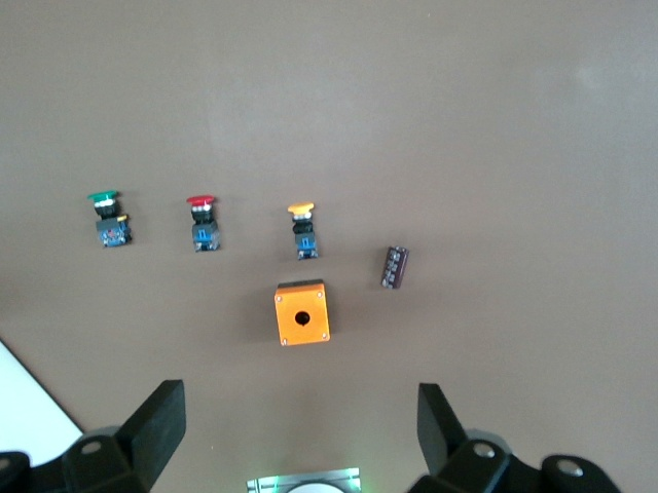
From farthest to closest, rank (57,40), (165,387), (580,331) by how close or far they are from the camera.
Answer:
1. (580,331)
2. (57,40)
3. (165,387)

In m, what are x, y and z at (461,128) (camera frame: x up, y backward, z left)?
(0.178, -0.590, -0.193)

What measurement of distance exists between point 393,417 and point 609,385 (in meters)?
0.382

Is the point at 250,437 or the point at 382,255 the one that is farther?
the point at 250,437

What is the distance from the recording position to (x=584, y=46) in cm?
57.4

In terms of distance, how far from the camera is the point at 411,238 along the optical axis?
62.0 centimetres

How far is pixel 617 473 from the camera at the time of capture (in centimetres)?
72.5

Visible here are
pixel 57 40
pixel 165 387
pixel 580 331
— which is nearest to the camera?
pixel 165 387

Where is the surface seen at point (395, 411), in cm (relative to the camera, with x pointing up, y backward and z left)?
(-28.0, -67.8, -10.9)

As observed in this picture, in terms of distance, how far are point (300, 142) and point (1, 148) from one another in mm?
429

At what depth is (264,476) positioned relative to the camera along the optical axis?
692 mm

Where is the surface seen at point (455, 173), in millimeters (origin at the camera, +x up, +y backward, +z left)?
(114, -602, -188)

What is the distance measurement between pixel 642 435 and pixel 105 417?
93.8cm

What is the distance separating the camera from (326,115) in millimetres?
577

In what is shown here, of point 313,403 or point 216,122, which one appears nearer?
point 216,122

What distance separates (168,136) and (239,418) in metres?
0.467

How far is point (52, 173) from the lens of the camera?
0.576 m

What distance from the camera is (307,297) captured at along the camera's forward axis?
0.566 meters

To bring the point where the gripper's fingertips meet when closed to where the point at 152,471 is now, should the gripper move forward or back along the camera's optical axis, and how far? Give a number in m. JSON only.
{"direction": "back", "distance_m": 0.040}

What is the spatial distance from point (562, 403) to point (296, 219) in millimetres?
565

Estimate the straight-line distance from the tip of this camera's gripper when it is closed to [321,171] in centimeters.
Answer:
46.3

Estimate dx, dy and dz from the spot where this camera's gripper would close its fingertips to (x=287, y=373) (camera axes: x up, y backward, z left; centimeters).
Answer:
(-14.7, -49.1, 6.2)

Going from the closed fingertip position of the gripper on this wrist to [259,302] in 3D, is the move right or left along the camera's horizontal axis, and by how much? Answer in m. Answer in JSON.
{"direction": "left", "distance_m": 0.103}

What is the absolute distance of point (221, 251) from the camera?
610 mm

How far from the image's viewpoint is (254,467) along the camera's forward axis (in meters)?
0.687

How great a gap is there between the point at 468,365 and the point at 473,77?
456 mm
